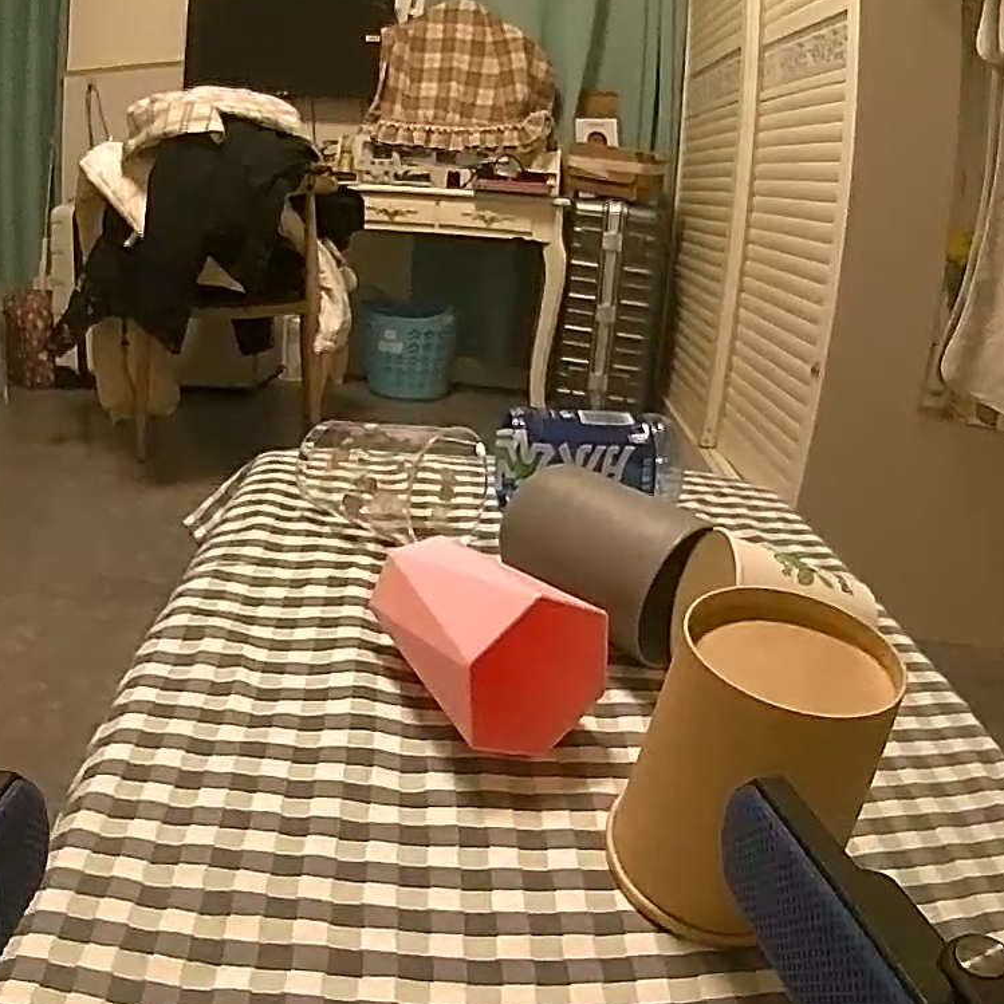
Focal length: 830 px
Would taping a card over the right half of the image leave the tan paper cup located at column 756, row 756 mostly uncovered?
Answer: no
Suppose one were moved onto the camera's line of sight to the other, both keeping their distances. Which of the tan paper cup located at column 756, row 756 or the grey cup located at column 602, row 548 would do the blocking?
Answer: the tan paper cup
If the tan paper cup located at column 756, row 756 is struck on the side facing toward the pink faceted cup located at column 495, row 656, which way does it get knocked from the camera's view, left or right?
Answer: right
